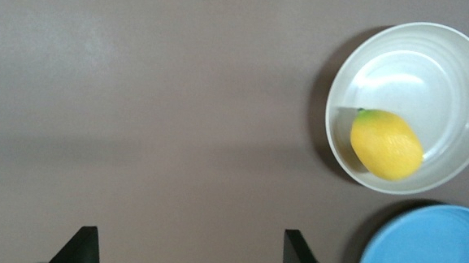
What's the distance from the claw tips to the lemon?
25.1 cm.
